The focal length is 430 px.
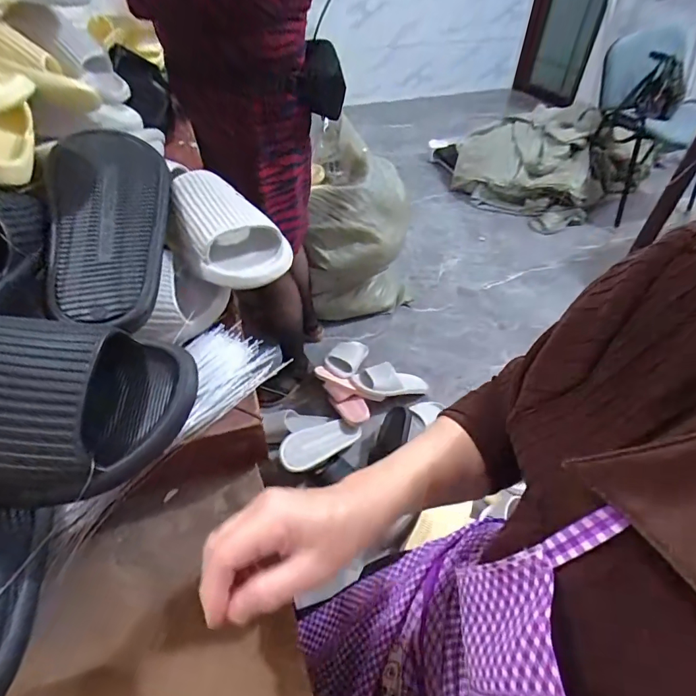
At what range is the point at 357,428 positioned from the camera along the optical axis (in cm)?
130.1

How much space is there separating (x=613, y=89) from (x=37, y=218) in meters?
2.78

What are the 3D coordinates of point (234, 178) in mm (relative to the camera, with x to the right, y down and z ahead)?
(-279, -415, 1051)

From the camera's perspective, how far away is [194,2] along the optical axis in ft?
2.30

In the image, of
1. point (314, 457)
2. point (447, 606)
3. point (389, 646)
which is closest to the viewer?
point (447, 606)

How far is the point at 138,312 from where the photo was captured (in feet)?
1.13

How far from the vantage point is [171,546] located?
1.169 feet

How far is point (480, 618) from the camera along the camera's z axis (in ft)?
0.81

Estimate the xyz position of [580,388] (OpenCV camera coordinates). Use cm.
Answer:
(11.5, 2.0, 21.2)

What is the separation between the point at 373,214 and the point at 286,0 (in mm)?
738

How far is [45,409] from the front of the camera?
253 millimetres

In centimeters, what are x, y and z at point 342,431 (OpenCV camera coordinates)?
(-1.7, 25.3, 129.9)

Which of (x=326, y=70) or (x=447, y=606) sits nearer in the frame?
(x=447, y=606)

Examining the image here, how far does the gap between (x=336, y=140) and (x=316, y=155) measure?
4.79 inches

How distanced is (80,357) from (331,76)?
2.988 feet

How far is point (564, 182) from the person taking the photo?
243.6cm

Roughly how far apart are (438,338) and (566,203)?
4.528 ft

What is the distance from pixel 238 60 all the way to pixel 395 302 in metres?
1.18

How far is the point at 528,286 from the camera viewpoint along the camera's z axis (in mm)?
2022

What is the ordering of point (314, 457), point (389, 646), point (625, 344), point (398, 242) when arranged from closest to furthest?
point (625, 344), point (389, 646), point (314, 457), point (398, 242)

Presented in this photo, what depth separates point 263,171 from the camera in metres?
1.01

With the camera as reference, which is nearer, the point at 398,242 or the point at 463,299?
the point at 398,242

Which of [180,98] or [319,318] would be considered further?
[319,318]
